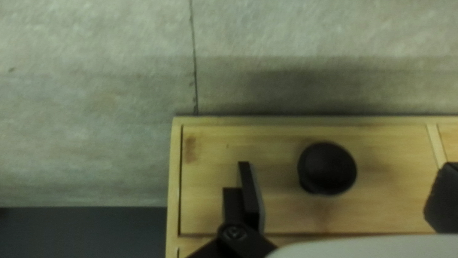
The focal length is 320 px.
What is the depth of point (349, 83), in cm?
17.7
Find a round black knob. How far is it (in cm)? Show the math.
Location: (326, 165)
Endpoints: (297, 168), (356, 168)
Apparent size = 356 - 297 = 59 px
Physical size ≈ 3.0 cm
Distance = focal length * physical size / apparent size = 320 * 3.0 / 59 = 16.3 cm
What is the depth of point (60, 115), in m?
0.209
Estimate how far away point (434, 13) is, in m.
0.132
